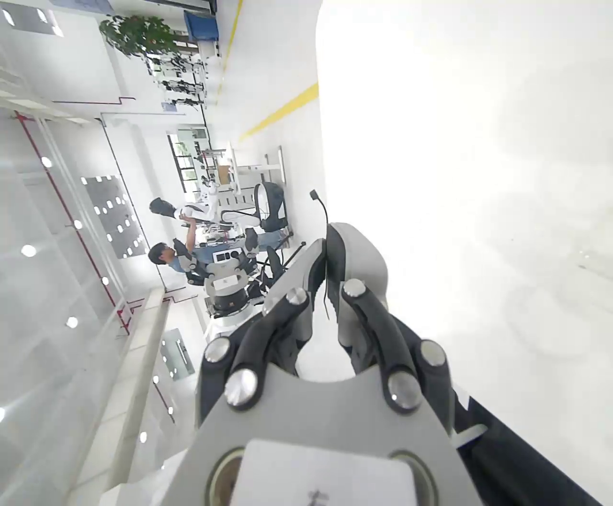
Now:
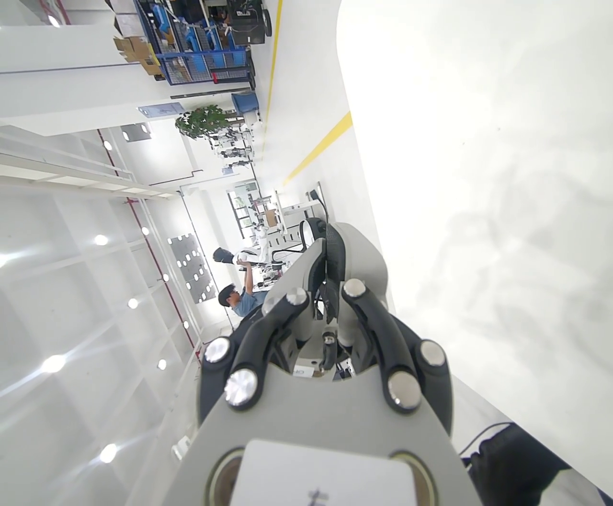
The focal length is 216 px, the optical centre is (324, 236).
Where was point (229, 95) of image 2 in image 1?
[180, 11]
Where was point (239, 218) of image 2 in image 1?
[181, 168]
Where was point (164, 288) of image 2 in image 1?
[74, 236]
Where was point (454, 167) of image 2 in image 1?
[382, 163]
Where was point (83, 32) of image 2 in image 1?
out of view
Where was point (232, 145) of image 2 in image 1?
[179, 77]
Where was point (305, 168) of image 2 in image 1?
[267, 128]
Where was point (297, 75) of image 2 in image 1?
[269, 17]
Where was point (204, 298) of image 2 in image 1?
[130, 253]
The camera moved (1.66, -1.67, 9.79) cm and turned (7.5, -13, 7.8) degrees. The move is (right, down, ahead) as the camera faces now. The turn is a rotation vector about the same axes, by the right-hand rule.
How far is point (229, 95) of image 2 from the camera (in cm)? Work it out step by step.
Match in image 1: (180, 11)
Lens distortion: small
With the camera's turn undone = (180, 11) rotated by (-7.5, 13, -7.8) degrees = (232, 97)
Shift in x = 232 − 229 = 3 px, too small to triangulate
Depth ≈ 448.4 cm
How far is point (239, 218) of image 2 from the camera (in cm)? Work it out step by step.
Match in image 1: (181, 168)
Lens distortion: small
With the camera's turn undone = (181, 168) rotated by (-7.5, 13, -7.8) degrees = (241, 218)
Shift in x = 241 − 239 = 2 px, too small to triangulate
Depth ≈ 604.2 cm
